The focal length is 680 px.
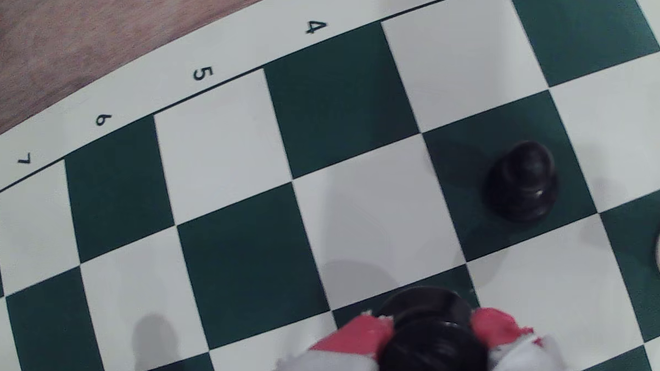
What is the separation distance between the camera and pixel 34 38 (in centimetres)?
22.5

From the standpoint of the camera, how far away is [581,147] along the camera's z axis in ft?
0.558

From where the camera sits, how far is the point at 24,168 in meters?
0.210

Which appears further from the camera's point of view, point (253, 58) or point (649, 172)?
point (253, 58)

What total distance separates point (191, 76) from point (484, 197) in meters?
0.095

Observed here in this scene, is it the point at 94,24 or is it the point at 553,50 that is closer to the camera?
the point at 553,50

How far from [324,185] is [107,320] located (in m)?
0.078

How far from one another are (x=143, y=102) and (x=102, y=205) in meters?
0.035

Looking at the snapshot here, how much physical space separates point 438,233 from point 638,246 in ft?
0.174

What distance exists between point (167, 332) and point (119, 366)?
2.0 cm

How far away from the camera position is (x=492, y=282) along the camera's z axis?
167 millimetres

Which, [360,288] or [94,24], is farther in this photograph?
[94,24]

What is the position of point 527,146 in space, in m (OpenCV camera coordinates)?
(0.043, -0.009, 0.145)

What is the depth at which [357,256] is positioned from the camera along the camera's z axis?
0.177m

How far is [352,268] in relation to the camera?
176 mm

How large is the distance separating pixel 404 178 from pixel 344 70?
0.120ft

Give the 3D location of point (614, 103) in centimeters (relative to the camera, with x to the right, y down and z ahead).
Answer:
(7.6, -2.3, 17.0)

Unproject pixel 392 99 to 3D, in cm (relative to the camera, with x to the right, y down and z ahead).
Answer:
(1.7, -2.4, 18.5)

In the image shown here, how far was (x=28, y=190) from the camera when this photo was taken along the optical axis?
208 millimetres

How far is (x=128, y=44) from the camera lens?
0.212 metres

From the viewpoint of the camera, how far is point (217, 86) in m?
0.198
